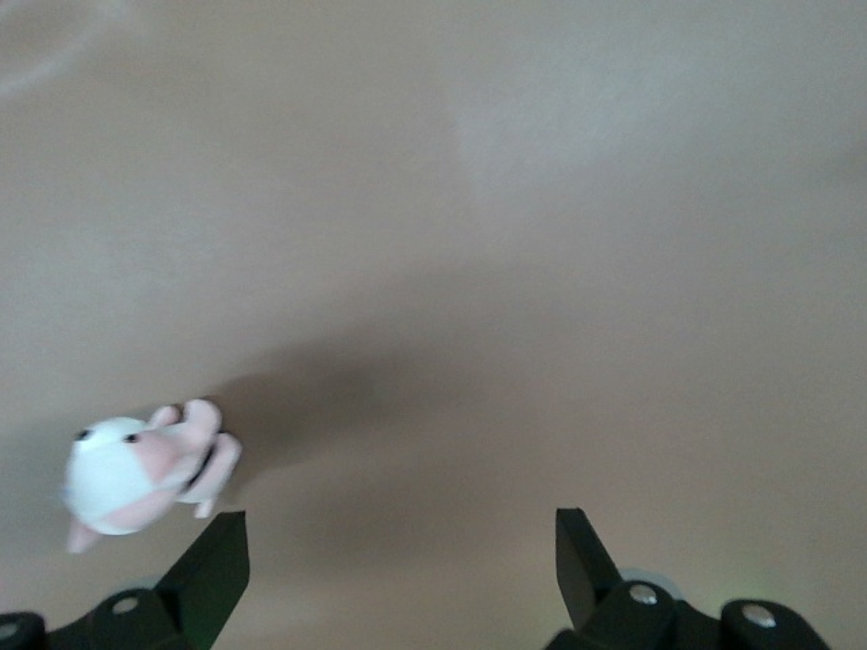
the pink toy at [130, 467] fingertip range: 434 mm
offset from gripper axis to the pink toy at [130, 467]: 275 mm to the left / 110 mm down
